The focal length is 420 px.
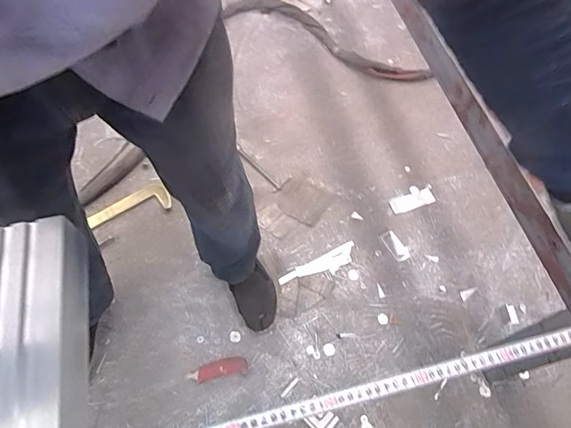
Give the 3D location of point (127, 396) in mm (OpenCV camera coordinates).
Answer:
(-377, 436, 1036)

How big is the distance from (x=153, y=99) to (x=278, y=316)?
754 mm

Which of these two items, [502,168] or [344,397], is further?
[502,168]

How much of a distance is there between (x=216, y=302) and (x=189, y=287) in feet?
0.292

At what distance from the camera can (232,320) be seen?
1.127 m

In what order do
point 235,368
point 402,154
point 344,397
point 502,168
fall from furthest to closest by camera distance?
point 402,154
point 235,368
point 502,168
point 344,397

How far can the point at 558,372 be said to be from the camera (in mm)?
1069

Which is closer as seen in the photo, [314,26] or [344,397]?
[344,397]

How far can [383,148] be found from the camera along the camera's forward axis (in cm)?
139.6

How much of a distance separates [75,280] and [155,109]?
22.9 cm

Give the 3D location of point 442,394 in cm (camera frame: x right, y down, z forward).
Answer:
(39.5, 45.5, 103.6)

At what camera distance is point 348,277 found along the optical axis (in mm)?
1184

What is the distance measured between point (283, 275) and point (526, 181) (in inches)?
26.40

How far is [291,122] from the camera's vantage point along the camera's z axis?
1.461 m

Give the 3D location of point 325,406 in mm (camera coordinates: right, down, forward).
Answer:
(41, 195, 425)

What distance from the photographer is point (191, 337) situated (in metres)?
1.105

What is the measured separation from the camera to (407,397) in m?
1.033

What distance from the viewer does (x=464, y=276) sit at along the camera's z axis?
1179 mm

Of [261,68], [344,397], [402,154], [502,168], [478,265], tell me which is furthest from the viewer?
[261,68]

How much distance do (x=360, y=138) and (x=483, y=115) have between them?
644mm

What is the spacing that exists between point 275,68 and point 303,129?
12.20 inches

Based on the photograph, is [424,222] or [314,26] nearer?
[424,222]

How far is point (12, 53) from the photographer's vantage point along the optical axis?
29.0 centimetres
